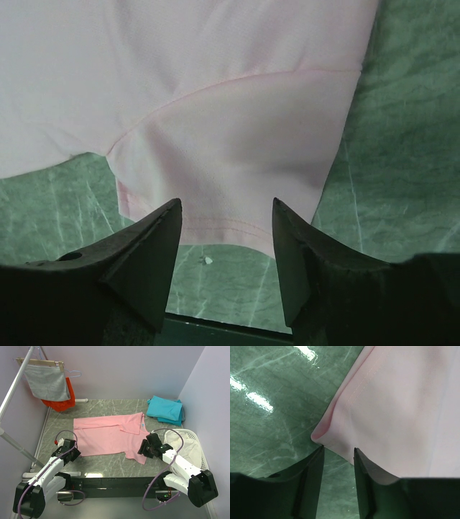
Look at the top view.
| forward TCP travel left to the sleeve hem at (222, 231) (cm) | 1.8 |
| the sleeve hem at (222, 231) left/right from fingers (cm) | 0.4 left |
